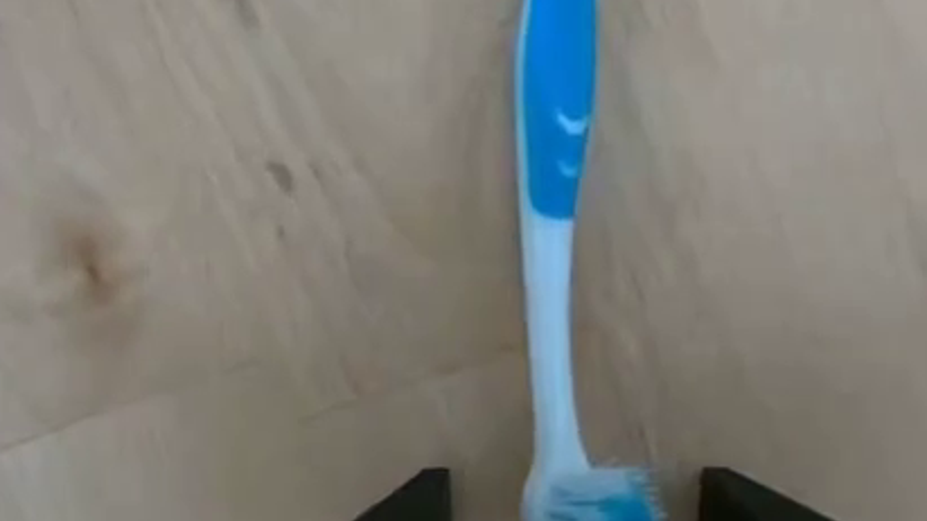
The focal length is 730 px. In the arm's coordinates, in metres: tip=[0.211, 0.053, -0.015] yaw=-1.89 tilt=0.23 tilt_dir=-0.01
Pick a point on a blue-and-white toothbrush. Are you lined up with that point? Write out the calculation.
Blue-and-white toothbrush: pixel (555, 301)
Spot straight below the gripper: (574, 493)
Error right in the picture ≈ -0.003 m
Error up in the picture ≈ 0.029 m
Picture right, in the arm's axes = (cos(yaw), sin(yaw)) = (cos(-1.89), sin(-1.89)) = (-0.314, -0.949)
Picture up, in the arm's axes = (-sin(yaw), cos(yaw)) = (0.949, -0.314)
Move = error right × picture right + error up × picture up = -0.003 × (-0.314, -0.949) + 0.029 × (0.949, -0.314) = (0.028, -0.006) m
Goal = tip + move = (0.211, 0.053) + (0.028, -0.006) = (0.239, 0.047) m
Distance to move = √(0.028² + (-0.006)²) = 0.029 m
Lined up (within 0.02 m)? 0.029 ≥ 0.02, so no
